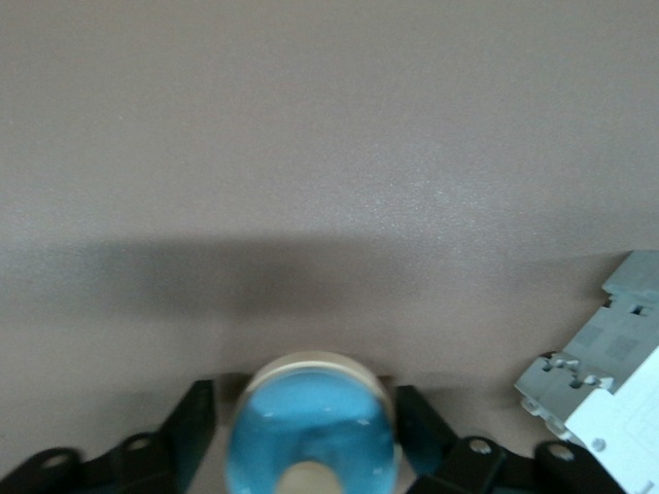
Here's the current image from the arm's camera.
Q: So how far is the point at x=357, y=339 from the white breaker seen at x=607, y=359?
A: 3.4 inches
Q: How far away from the viewer does the white breaker seen at x=607, y=359 sit?
A: 5.2 inches
Q: Which is the more distant of the point at x=424, y=467 and the point at x=466, y=276?
A: the point at x=466, y=276
Q: Can you measure the point at x=424, y=467 to the point at x=565, y=71?
A: 6.0 inches
Q: How far is the point at x=219, y=84 away from the point at x=282, y=218?
A: 2.2 inches
Q: does the camera sit more than 3 inches from the point at x=25, y=180
(Y/N)
A: Y
Q: Depth of the point at x=219, y=84 from the viewer?
A: 6.0 inches
